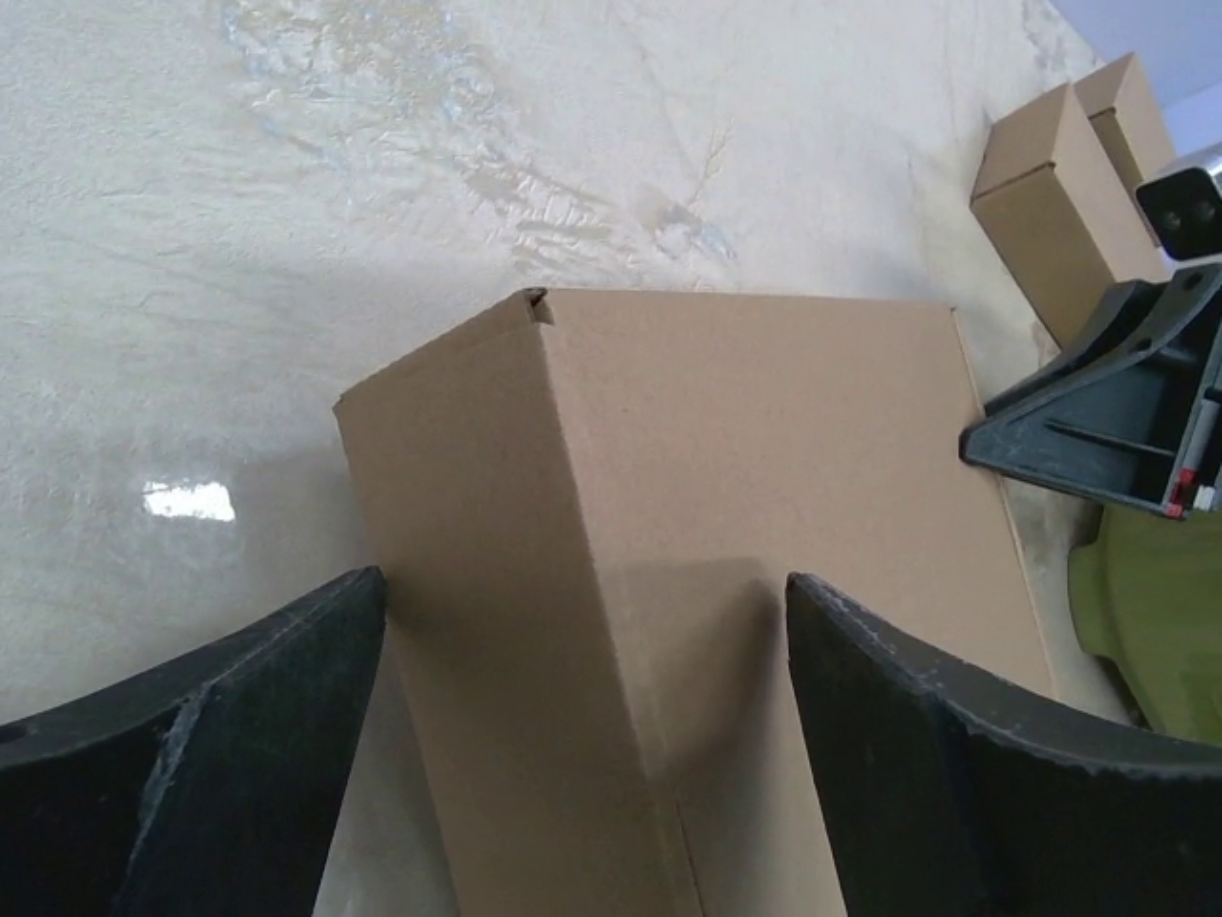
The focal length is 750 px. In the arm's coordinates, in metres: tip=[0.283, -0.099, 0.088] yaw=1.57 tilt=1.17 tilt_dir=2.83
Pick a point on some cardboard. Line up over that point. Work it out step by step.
Cardboard: at (1054, 209)
Spot straight below the gripper: (582, 587)
Offset right in the image ≈ 0.373 m
Offset up in the image ≈ 0.246 m
Image right, in the arm's axes = (cos(yaw), sin(yaw)) = (cos(1.57), sin(1.57)) = (0.001, 1.000)
Image up, in the arm's axes = (-sin(yaw), cos(yaw)) = (-1.000, 0.001)
Move = offset right × image right + offset up × image up = 0.373 × (0.001, 1.000) + 0.246 × (-1.000, 0.001) = (-0.246, 0.373) m
Goal = tip + move = (0.283, -0.099) + (-0.246, 0.373) = (0.037, 0.274) m
Length of the move = √((-0.246)² + 0.373²) = 0.447 m
Lined up to begin with (within 0.02 m)? 0.447 ≥ 0.02, so no
